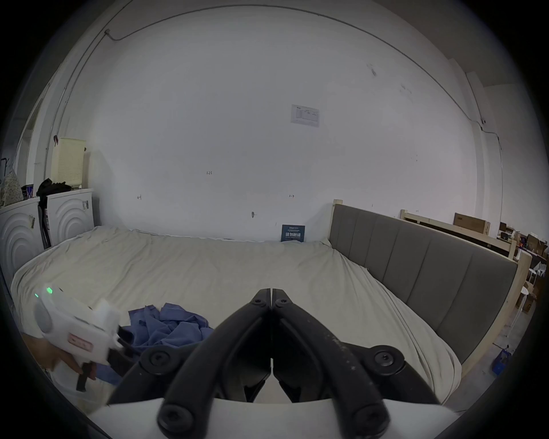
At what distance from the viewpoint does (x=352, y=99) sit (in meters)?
1.057

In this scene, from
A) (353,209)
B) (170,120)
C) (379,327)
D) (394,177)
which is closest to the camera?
(379,327)

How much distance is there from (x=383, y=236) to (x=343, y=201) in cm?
67.5

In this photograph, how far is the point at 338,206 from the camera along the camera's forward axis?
107.9 centimetres

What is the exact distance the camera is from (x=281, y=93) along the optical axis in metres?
1.002

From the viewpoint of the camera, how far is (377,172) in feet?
3.960

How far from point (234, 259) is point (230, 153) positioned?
72.6cm

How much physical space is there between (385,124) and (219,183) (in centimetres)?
158.5

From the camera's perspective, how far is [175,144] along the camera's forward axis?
0.986 m

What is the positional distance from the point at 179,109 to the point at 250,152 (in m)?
0.701

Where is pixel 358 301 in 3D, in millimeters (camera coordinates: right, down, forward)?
(295, 286, 478)

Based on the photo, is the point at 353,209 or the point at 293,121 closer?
the point at 353,209

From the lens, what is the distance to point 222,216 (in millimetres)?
1142

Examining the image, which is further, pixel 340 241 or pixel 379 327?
pixel 340 241

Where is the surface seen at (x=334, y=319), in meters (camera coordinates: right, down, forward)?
(0.181, 0.302, 0.410)

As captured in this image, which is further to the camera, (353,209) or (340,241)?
(340,241)

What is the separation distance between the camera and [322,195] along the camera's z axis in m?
1.195

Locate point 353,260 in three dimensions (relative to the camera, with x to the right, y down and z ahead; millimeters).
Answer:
(416, 215, 781)

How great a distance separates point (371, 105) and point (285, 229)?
4.571ft

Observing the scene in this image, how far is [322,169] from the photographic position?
3.797 ft

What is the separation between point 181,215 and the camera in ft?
3.610

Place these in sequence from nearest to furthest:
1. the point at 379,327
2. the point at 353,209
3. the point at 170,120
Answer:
the point at 379,327, the point at 353,209, the point at 170,120

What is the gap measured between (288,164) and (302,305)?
36.92 inches
